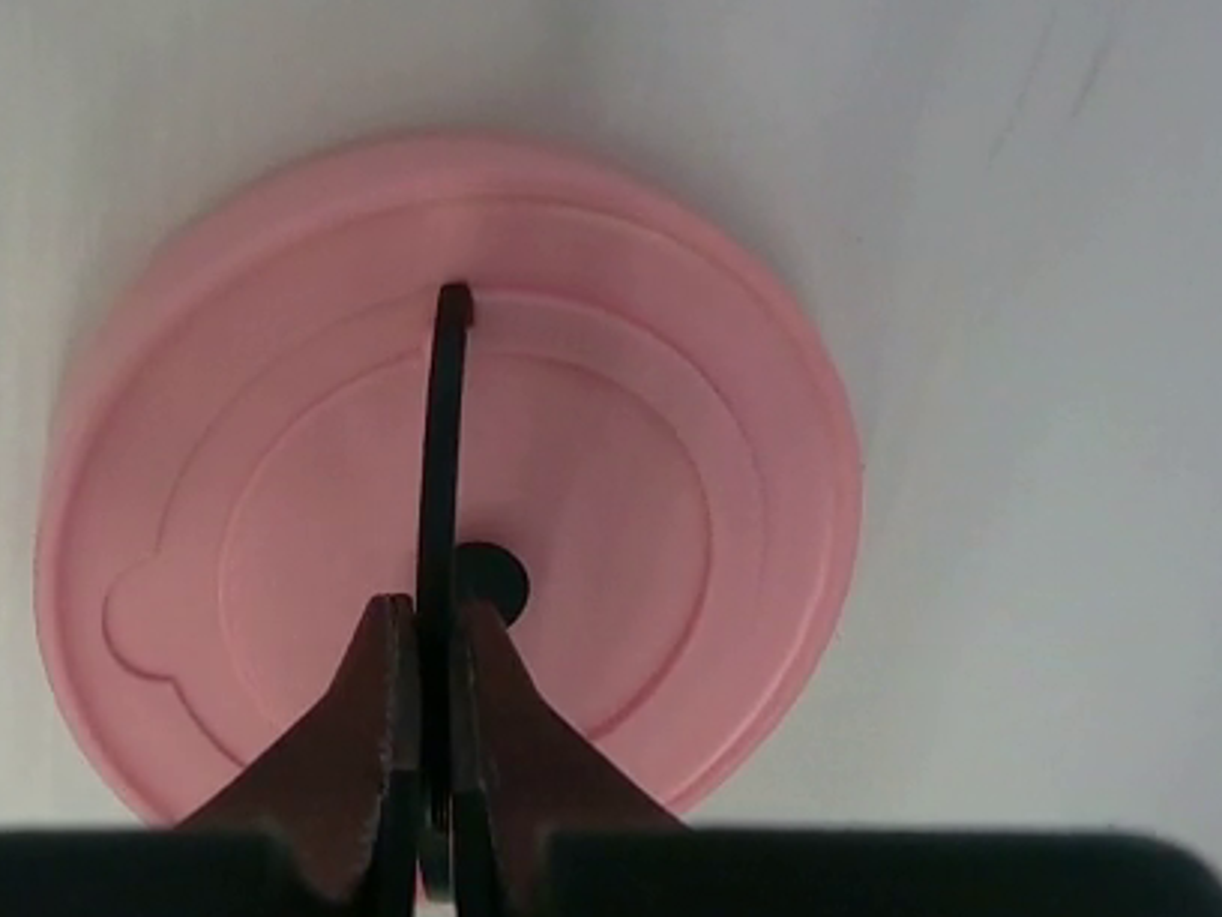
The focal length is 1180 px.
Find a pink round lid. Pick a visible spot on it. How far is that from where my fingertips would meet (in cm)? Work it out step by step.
Where the fingertips would meet: pixel (435, 618), depth: about 14.9 cm
Pink round lid: pixel (660, 439), depth: about 16.4 cm
Forward = object depth - fingertip depth = 16.4 - 14.9 = 1.5 cm
Right of the fingertips: about 3.1 cm
Down from the fingertips: about -2.3 cm
Distance = sqrt(forward^2 + right^2 + down^2) = sqrt(1.5^2 + 3.1^2 + (-2.3)^2) = 4.1 cm
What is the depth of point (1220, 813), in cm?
24.7
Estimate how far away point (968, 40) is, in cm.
16.7
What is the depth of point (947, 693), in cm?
22.2
